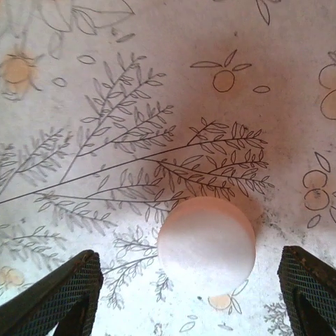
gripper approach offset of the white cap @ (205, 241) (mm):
6
